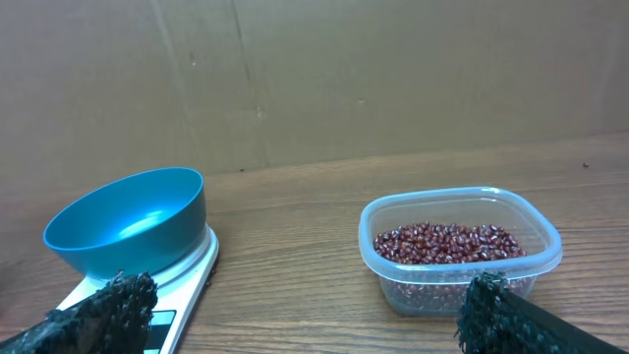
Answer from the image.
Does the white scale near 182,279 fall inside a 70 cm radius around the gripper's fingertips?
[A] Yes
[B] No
A
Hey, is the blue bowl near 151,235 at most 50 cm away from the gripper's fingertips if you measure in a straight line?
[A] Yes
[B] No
A
